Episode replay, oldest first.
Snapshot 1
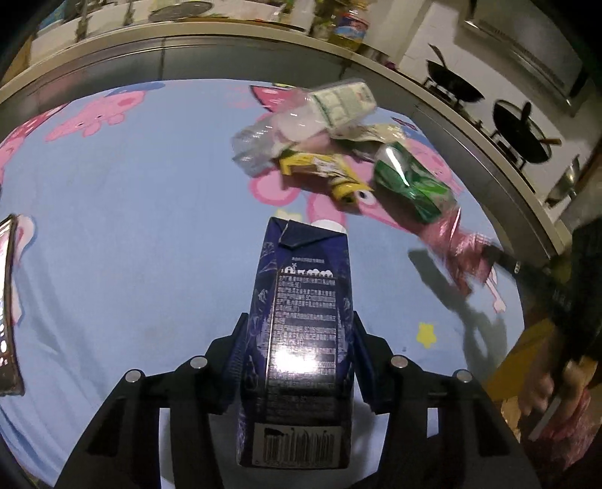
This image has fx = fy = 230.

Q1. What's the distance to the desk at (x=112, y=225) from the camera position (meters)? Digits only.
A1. 0.132

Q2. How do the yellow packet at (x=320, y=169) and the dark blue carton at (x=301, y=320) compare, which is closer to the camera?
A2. dark blue carton

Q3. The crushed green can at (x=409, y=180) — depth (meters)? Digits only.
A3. 0.215

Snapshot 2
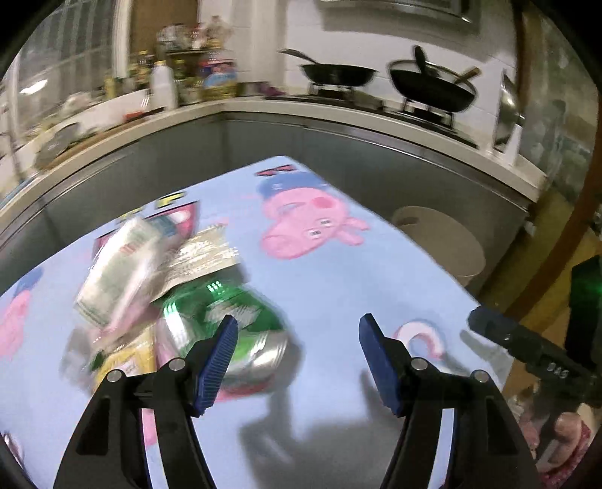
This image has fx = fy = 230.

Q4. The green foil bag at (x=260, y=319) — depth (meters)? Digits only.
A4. 0.175

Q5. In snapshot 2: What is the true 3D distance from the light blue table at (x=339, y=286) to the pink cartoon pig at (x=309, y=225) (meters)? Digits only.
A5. 0.113

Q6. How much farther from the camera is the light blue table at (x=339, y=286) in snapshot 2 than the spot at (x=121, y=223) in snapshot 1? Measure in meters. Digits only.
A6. 0.130

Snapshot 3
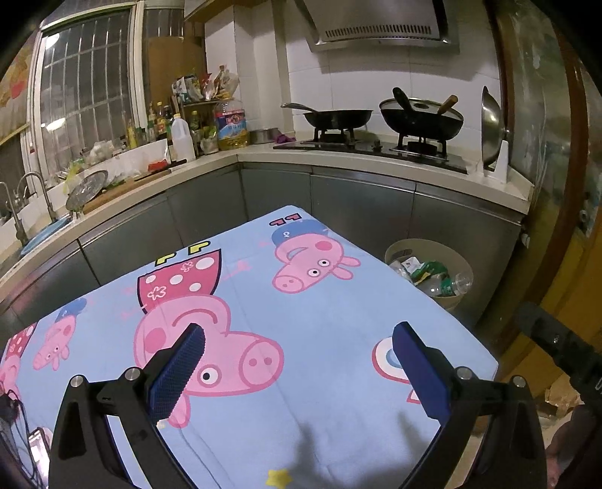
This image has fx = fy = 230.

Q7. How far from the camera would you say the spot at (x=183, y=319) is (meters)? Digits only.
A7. 0.334

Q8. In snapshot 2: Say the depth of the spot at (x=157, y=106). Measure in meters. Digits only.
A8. 0.681

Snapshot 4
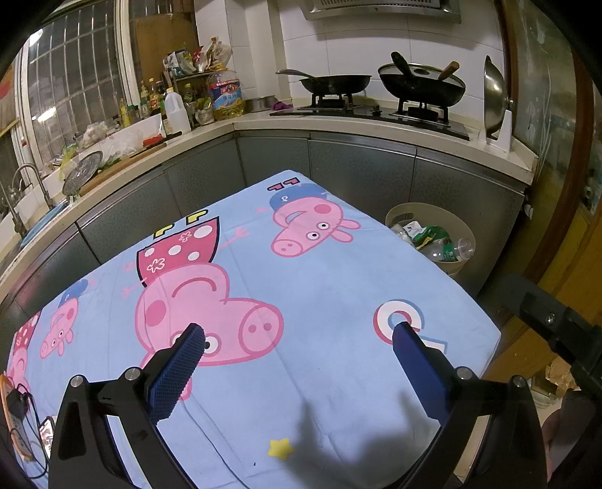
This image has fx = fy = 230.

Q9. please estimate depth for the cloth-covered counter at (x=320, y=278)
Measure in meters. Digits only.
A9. 0.335

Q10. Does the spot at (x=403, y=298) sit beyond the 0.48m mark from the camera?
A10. no

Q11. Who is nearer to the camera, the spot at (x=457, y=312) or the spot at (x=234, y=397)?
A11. spot at (x=234, y=397)

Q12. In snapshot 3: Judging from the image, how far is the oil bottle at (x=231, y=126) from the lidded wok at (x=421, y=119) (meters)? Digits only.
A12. 0.906

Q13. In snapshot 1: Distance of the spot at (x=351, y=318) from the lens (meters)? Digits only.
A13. 0.099

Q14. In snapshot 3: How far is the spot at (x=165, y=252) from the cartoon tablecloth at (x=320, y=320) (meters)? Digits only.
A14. 0.735

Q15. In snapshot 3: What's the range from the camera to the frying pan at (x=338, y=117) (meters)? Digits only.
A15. 0.776

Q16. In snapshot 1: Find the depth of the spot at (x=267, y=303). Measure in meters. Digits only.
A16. 0.099

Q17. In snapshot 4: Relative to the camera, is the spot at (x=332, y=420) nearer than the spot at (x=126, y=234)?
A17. yes

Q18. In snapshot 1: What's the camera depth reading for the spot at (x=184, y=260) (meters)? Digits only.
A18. 0.141

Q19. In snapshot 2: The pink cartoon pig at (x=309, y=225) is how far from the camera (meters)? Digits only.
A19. 0.337

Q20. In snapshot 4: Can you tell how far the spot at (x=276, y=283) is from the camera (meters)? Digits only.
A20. 0.335

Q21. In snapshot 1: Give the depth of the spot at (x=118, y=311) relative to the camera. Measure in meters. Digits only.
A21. 0.108

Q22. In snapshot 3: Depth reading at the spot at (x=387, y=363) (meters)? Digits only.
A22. 0.263

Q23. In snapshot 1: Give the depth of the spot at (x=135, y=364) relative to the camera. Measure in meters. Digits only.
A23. 0.098

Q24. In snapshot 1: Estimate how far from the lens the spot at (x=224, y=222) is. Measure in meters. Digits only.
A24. 0.166

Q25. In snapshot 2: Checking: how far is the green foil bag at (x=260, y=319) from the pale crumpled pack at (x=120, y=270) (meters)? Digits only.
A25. 0.147

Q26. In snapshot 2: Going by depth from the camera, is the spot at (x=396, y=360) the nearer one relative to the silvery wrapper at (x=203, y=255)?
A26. yes

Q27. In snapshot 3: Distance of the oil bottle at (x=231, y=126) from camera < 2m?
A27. yes

